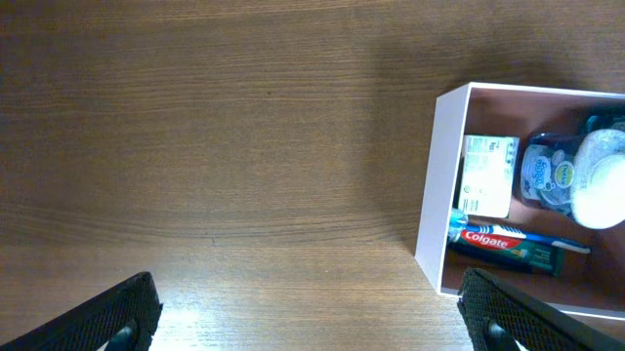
Input: Forward gap along the gripper's pointing direction between gripper tips and the toothpaste tube at 520,253?
Output: ~0.206 m.
Input: Sideways, where's the toothpaste tube at 520,253 compared to the fingertips?
Output: Right: 0.229 m.
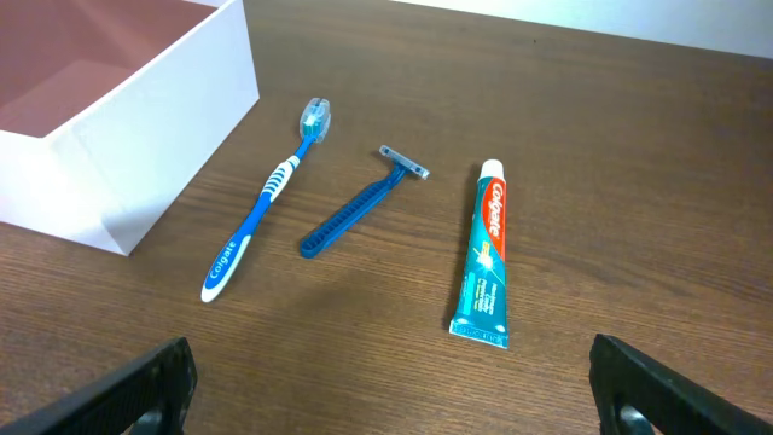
Input: Forward gap along the gripper's pointing direction between gripper tips and the toothpaste tube at 478,324?
Output: ~0.111 m.
Input: Sideways, where's the blue razor at 320,239 compared to the fingertips?
Output: Left: 0.043 m.
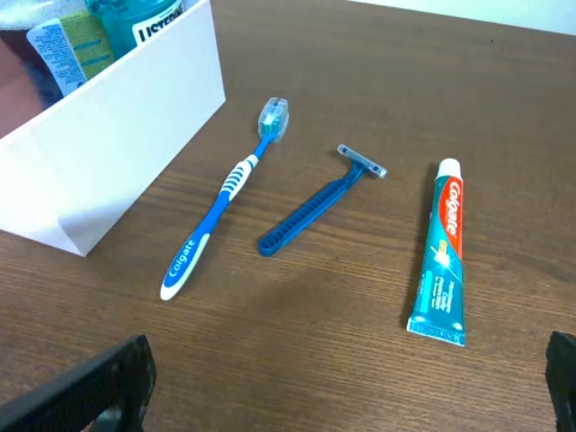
Input: Forward gap along the gripper's pointing direction between gripper tips and the blue toothbrush at 274,118?
Output: ~0.259 m.
Input: Sideways, where's the blue toothbrush at 274,118 compared to the fingertips?
Output: Left: 0.058 m.
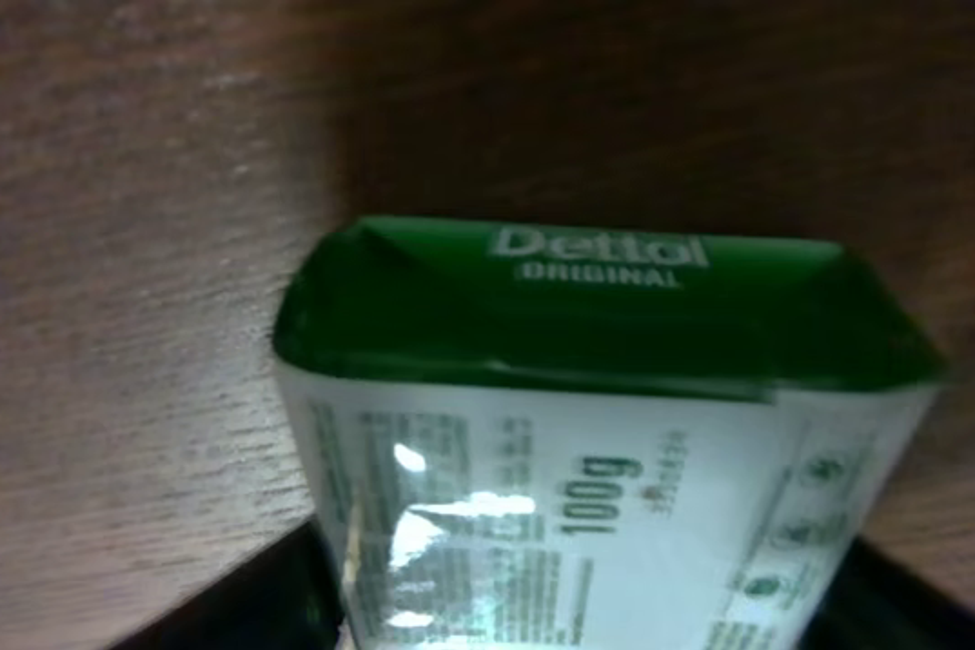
Input: Sideways, where's the green-and-white carton at 607,409 compared to the fingertips?
Output: Right: 0.004 m.
